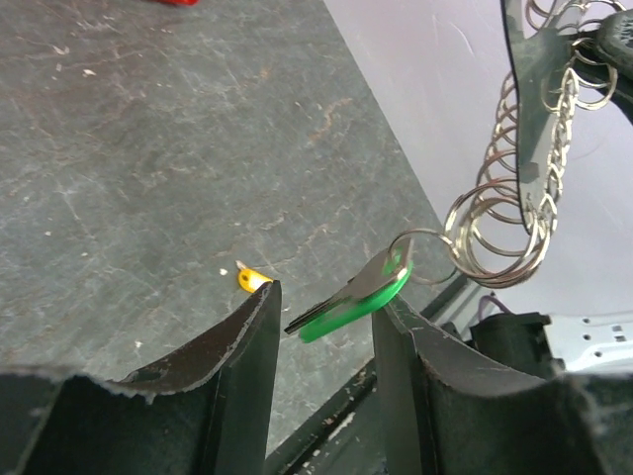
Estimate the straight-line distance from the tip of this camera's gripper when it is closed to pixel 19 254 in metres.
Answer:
0.231

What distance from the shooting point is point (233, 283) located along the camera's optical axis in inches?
15.04

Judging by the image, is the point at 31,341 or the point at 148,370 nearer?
the point at 148,370

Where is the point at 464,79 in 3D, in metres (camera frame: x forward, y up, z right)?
(0.703, 0.264, 0.247)

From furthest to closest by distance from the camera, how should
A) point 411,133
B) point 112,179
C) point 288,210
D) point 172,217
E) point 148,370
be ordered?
point 411,133, point 288,210, point 172,217, point 112,179, point 148,370

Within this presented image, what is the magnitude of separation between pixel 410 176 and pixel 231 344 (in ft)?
2.201

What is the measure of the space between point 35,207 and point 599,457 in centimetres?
34.0

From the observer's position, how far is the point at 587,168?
2.079 ft

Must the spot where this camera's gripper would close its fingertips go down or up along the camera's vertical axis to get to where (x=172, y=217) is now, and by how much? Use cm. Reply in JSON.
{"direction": "up", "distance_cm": 3.6}

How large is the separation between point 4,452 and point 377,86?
2.687ft

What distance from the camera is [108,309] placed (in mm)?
300

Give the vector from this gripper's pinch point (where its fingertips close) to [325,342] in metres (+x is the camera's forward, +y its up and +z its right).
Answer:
(0.281, -0.087, 0.006)

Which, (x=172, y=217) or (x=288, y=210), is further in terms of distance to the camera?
(x=288, y=210)

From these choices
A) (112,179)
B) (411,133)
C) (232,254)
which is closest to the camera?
(112,179)

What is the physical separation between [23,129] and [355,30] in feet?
2.093

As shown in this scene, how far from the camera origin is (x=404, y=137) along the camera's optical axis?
0.770 metres

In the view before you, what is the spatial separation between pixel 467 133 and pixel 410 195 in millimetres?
153

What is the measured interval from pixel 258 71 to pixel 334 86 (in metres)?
0.164

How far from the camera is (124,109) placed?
1.234ft

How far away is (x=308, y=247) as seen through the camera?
47.0 cm

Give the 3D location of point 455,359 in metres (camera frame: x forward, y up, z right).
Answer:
(0.081, -0.024, 0.027)

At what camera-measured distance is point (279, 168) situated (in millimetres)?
491

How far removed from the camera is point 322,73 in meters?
0.653

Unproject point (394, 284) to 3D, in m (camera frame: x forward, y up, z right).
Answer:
(0.117, -0.013, 0.021)

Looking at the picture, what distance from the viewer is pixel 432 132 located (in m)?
0.754

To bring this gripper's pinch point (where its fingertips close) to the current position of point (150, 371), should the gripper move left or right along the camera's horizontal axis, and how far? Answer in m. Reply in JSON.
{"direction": "left", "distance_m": 0.033}

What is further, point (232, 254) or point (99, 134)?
point (232, 254)
